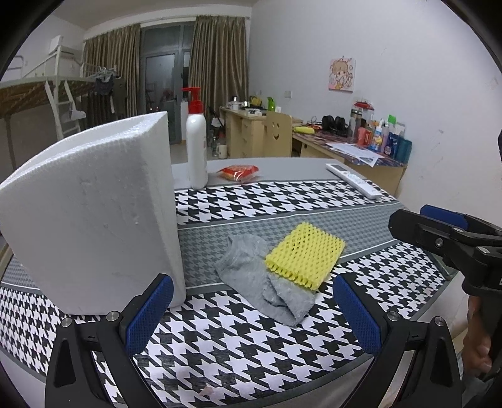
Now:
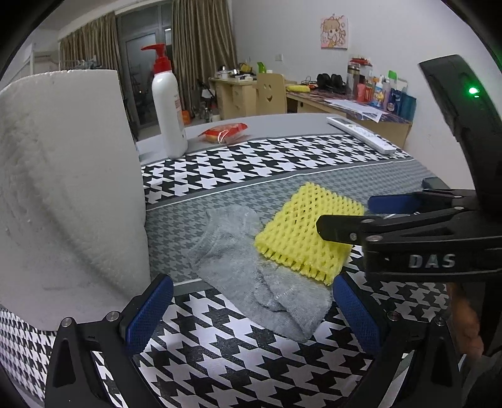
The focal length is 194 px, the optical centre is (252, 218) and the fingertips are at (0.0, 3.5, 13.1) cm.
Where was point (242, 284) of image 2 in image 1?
[254, 288]
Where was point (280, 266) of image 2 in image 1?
[281, 277]
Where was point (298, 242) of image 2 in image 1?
[294, 261]
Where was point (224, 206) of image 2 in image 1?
[240, 234]
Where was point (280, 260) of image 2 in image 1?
[281, 272]
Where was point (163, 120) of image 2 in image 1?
[192, 157]
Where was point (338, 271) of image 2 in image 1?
[320, 281]
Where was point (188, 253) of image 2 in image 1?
[216, 264]
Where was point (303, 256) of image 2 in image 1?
[298, 270]
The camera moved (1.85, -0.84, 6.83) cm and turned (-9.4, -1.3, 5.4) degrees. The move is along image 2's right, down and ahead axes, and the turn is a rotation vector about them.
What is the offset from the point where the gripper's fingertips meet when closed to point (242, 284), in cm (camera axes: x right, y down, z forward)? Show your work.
In image 1: (254, 288)
Lens distortion: small
With the camera's turn undone = (254, 288) rotated by (9.4, 1.3, -5.4) degrees = (263, 253)
Parallax in y = 253 - 284 = -31 px
Pixels from centre = 253 - 218 = 35 px
Depth = (focal length * move down - pixels from centre * move ahead) / parallax = (194 * (-0.84) - 35 * 6.83) / (-31) = (-162.96 - 239.05) / (-31) = -402.01 / (-31) = 13.0 cm
Right of the camera ~ -0.7 cm
Down from the camera ~ 4.7 cm
From the fingertips = (right, down, depth) - fingertips = (-0.7, 4.7, 13.0) - (0.0, 3.5, 13.1) = (-0.7, 1.2, -0.1) cm
Between the fingers? maybe
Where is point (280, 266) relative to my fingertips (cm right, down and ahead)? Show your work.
In image 1: (281, 277)
Lens distortion: small
With the camera's turn undone = (281, 277) rotated by (9.4, 1.3, -5.4) degrees = (288, 241)
Parallax in y = 241 - 266 = -25 px
Pixels from centre = 241 - 218 = 23 px
Depth = (focal length * move down - pixels from centre * move ahead) / parallax = (194 * (-0.84) - 23 * 6.83) / (-25) = (-162.96 - 157.09) / (-25) = -320.05 / (-25) = 12.8 cm
Right of the camera = (x - centre x) * depth / focal length = (280 - 252) * 12.8 / 194 = 1.8 cm
Down from the camera = (y - centre y) * depth / focal length = (266 - 218) * 12.8 / 194 = 3.2 cm
From the fingertips = (right, down, depth) - fingertips = (1.8, 3.2, 12.8) - (0.0, 3.5, 13.1) = (1.8, -0.3, -0.3) cm
Between the fingers? yes
